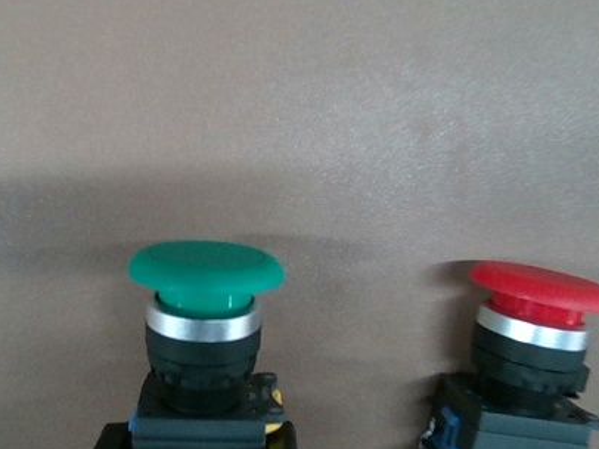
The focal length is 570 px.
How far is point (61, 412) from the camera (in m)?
0.185
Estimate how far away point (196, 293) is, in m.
0.133
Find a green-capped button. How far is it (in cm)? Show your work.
Location: (199, 278)
Edge pixels: (133, 279), (282, 279)
Apparent size = 282 - 133 = 149 px
True size: about 3.6 cm
Distance = focal length * true size / apparent size = 570 * 3.6 / 149 = 13.8 cm
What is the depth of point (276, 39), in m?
0.171
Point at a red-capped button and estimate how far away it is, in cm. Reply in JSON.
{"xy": [545, 297], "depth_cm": 15.0}
